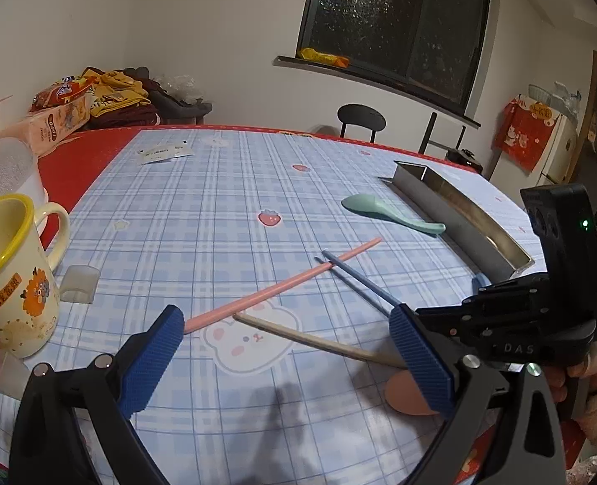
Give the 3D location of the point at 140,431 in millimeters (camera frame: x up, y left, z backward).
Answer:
(-108, 87, -95)

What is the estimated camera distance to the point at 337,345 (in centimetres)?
17.0

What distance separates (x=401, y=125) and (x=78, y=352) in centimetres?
170.2

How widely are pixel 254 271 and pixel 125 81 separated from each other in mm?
886

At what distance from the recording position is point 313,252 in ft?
0.816

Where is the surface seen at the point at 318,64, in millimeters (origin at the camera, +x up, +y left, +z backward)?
(873, -106, -1049)

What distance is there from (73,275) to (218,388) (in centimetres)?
14.8

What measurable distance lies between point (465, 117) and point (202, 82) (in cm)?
173.4

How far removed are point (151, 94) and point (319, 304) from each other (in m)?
0.937

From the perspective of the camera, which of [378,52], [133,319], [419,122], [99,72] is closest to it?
[133,319]

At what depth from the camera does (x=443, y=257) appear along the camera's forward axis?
28.9 cm

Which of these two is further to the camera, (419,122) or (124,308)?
(419,122)

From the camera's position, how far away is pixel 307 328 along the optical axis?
0.597ft

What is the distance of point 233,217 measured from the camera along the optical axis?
0.267 meters

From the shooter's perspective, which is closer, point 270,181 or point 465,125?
point 270,181

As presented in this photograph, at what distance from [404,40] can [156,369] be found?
1809 millimetres

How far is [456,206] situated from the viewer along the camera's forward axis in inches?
15.70

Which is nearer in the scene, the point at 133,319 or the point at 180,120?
the point at 133,319

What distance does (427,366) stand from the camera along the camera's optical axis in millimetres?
75

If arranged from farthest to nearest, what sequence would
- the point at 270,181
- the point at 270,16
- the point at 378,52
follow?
1. the point at 378,52
2. the point at 270,16
3. the point at 270,181

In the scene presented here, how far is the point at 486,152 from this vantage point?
1.678m

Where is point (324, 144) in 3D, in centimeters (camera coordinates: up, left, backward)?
(21.6, -5.8, -54.0)

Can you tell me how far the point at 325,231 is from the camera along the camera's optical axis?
28.0 cm
